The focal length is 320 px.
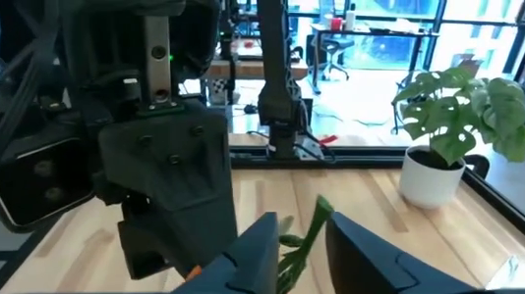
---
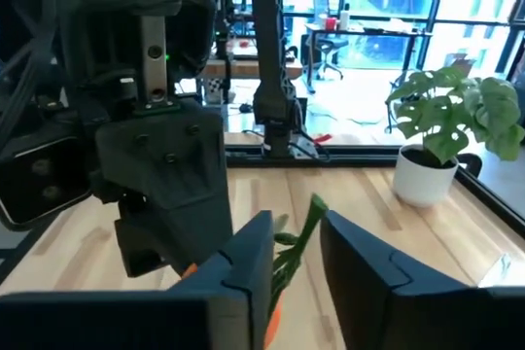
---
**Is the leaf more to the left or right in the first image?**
Right.

